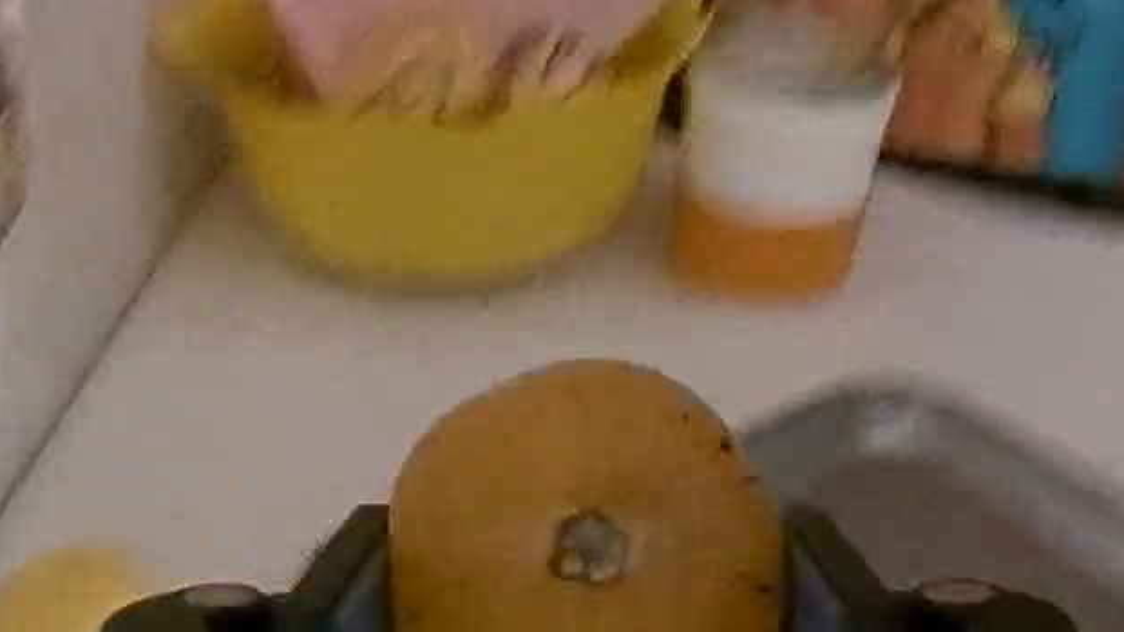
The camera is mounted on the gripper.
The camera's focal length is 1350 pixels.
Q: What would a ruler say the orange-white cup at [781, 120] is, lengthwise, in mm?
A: 108 millimeters
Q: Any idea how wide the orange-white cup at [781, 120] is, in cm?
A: 7.7 centimeters
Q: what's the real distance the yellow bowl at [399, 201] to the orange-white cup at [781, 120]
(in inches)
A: 5.6 inches
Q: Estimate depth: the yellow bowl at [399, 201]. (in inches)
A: 18.7 inches
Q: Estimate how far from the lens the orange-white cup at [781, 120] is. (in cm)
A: 49.5 centimeters
